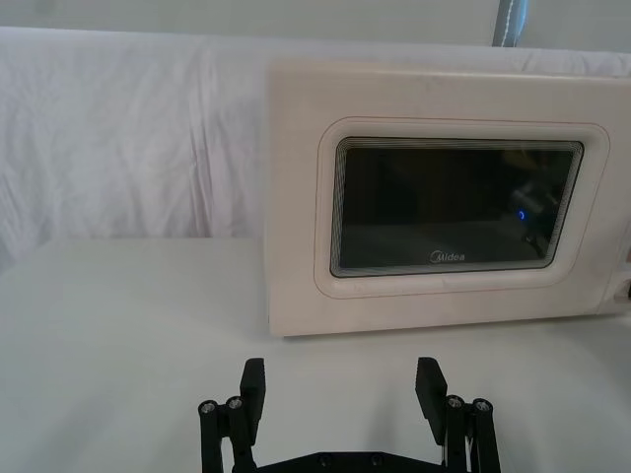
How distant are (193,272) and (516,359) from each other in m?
0.390

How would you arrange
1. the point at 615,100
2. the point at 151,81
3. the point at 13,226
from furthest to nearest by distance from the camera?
the point at 13,226, the point at 151,81, the point at 615,100

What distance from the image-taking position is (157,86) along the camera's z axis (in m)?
0.599

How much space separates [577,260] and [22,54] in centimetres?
77.1

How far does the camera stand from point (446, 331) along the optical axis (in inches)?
15.82

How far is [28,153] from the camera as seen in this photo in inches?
24.23

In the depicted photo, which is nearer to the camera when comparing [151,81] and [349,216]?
[349,216]

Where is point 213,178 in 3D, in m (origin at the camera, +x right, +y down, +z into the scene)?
(-0.177, -0.099, 0.660)

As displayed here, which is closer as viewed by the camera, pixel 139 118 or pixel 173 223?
pixel 139 118

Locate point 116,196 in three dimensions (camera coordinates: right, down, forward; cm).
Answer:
(-34.0, -6.9, 65.5)

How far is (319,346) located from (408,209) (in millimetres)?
157

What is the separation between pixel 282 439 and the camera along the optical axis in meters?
0.285

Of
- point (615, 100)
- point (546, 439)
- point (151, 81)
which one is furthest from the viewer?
point (151, 81)

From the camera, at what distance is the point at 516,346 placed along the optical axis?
1.254ft

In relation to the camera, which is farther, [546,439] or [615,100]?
[615,100]

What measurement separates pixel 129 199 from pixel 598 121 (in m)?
0.650

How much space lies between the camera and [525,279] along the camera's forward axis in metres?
0.386

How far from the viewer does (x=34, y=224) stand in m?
0.659

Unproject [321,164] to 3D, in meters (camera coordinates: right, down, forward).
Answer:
(0.003, -0.057, 0.306)

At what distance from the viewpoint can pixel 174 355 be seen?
367 millimetres

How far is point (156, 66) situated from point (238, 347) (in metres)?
0.456

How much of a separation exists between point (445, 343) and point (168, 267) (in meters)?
0.365

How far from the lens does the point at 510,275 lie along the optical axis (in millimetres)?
383
